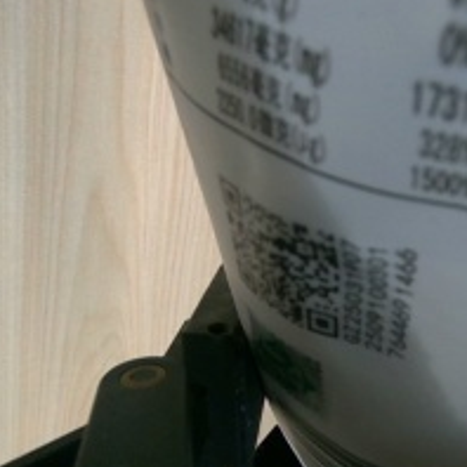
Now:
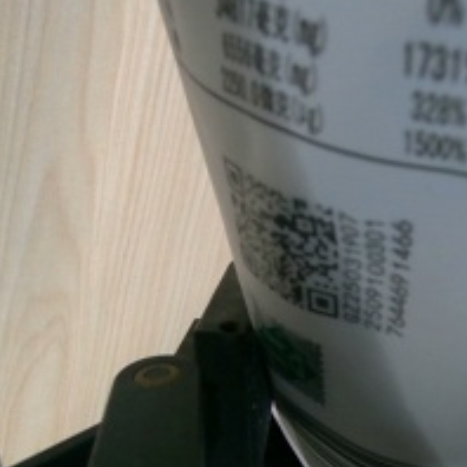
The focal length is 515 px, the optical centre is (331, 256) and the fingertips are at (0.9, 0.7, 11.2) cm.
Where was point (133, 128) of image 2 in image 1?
[170, 142]
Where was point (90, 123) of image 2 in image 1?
[128, 141]
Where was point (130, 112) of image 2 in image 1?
[166, 126]
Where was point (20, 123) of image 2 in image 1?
[61, 148]
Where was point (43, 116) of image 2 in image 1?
[83, 139]
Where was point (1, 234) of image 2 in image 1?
[52, 258]
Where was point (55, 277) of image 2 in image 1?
[107, 295]
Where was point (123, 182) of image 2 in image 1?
[165, 197]
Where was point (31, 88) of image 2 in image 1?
[69, 112]
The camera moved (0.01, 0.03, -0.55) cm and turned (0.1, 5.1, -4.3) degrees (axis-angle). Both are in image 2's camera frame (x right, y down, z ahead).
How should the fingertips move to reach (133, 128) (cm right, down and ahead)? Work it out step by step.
In image 1: (170, 142)
Lens distortion: small
Without the rotation = (170, 142) rotated by (-0.1, -5.1, 4.3) degrees = (128, 125)
Disparity in x = 128 − 133 = -5 px, too small to triangulate
Depth by eye ≈ 23.9 cm
Right of the camera = (x − centre x) × depth / focal length = (133 − 331) × 23.9 / 515 = -9.2 cm
Down from the camera = (y − centre y) × depth / focal length = (128 − 256) × 23.9 / 515 = -5.9 cm
Offset = (right, down, depth) − fingertips = (-9.2, -5.9, 23.9) − (0.9, 0.7, 11.2) = (-10.1, -6.6, 12.7) cm
Between the fingers? no
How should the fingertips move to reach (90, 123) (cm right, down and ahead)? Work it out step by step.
In image 1: (128, 141)
Lens distortion: small
Without the rotation = (128, 141) rotated by (-0.1, -5.1, 4.3) degrees = (83, 120)
Disparity in x = 83 − 90 = -7 px, too small to triangulate
Depth by eye ≈ 21.3 cm
Right of the camera = (x − centre x) × depth / focal length = (90 − 331) × 21.3 / 515 = -10.0 cm
Down from the camera = (y − centre y) × depth / focal length = (123 − 256) × 21.3 / 515 = -5.5 cm
Offset = (right, down, depth) − fingertips = (-10.0, -5.5, 21.3) − (0.9, 0.7, 11.2) = (-10.9, -6.2, 10.1) cm
Between the fingers? no
